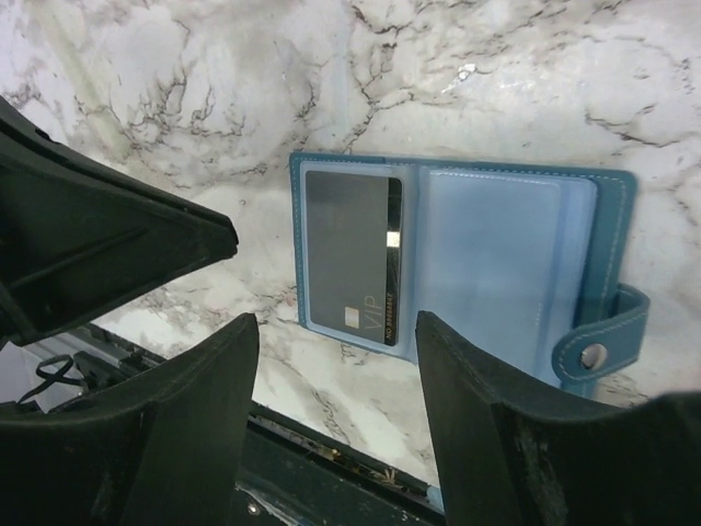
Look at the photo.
For this frame, decide whether the end effector is aligned with the grey credit card located at (354, 210) to within 3cm. Format: JSON
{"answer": true}

What is the current distance between the fingertips and the card holder located at (475, 218), in cm? Round it. Format: JSON
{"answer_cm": 7}

I need the approach-axis distance from the fingertips to the grey credit card located at (354, 210). In cm, please. Round it. Format: JSON
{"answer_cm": 7}

